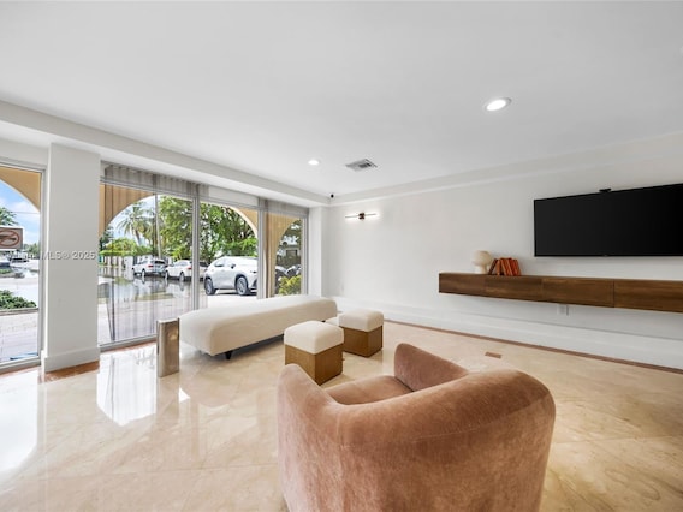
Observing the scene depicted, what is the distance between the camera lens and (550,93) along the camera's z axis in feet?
7.50

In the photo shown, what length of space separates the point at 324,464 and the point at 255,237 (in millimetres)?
4786

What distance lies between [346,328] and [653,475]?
2.41 meters

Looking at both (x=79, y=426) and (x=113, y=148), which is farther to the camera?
(x=113, y=148)

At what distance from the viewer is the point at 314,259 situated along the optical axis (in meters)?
6.10

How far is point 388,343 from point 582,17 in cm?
340

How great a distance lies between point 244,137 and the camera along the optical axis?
2.94m

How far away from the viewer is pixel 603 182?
350 centimetres

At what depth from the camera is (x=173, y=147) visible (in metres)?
3.16

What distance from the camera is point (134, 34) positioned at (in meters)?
1.54

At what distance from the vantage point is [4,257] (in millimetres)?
2595

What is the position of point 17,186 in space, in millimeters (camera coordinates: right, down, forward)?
(-3496, -745, 2692)

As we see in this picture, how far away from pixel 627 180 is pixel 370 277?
3.72 m

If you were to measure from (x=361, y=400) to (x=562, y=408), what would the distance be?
73.8 inches

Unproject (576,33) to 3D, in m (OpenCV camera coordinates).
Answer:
(1.39, -1.33, 1.70)

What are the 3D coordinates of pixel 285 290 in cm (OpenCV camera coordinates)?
(-125, 75, 583)

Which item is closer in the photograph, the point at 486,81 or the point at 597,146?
the point at 486,81

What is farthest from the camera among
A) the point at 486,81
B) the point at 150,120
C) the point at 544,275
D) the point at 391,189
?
the point at 391,189

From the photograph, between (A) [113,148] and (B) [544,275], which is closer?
(A) [113,148]

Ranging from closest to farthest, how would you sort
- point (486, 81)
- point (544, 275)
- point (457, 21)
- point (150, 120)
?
point (457, 21), point (486, 81), point (150, 120), point (544, 275)

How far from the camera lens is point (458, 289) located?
13.7 ft

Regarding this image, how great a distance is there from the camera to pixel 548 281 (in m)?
3.51

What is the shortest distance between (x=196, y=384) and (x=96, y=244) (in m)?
1.96
